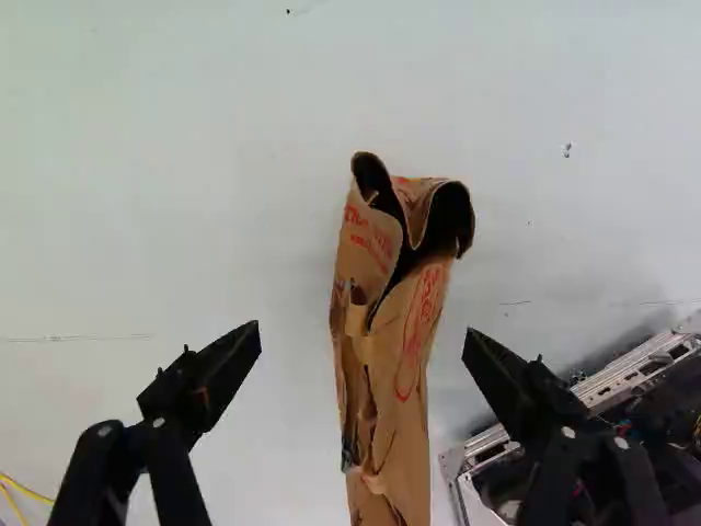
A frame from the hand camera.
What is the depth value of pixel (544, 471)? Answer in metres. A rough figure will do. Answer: approx. 0.09 m
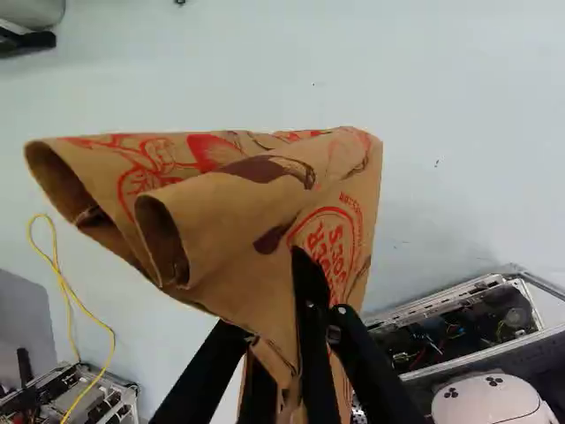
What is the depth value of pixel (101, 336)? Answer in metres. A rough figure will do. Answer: approx. 1.17 m
